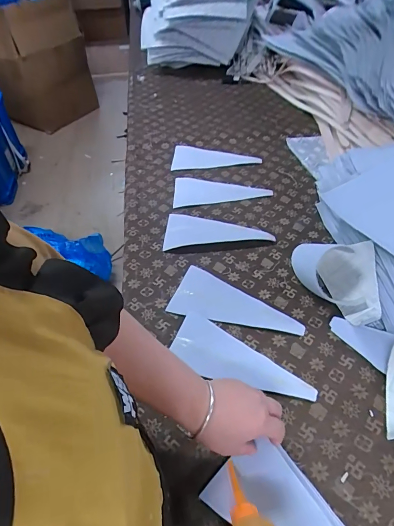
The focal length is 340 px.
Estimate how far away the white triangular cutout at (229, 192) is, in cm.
80.6
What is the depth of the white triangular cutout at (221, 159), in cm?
88.9
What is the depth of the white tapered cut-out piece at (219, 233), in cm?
71.1
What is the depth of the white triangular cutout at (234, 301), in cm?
60.3
